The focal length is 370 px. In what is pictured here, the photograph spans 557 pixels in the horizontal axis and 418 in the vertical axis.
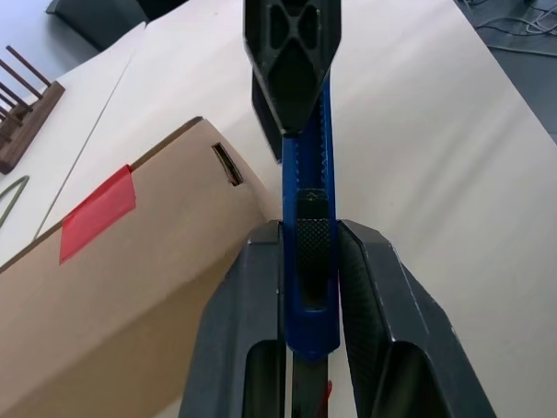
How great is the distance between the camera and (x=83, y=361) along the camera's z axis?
12.4 cm

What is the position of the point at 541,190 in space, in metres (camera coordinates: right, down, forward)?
(0.113, -0.008, 0.152)

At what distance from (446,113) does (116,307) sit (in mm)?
197

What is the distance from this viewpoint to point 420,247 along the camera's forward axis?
163 millimetres

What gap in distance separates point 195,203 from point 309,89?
0.06m

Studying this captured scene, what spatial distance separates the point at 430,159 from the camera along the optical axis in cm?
19.3

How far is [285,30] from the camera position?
0.302ft

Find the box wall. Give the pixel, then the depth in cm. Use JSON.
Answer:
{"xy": [127, 291], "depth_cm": 12.7}

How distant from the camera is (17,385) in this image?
123 mm

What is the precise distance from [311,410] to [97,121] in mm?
543

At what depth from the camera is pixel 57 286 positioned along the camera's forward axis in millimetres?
152

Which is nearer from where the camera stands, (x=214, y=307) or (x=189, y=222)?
(x=214, y=307)

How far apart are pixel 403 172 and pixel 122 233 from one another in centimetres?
14.4

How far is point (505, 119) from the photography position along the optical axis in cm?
18.6

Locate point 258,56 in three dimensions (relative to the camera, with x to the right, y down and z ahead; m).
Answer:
(-0.005, -0.040, 0.095)

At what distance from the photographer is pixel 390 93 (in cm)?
24.6

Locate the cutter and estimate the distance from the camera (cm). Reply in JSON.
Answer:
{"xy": [309, 184], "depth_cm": 10.3}

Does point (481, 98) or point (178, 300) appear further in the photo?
point (481, 98)

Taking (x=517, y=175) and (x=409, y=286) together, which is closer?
(x=409, y=286)
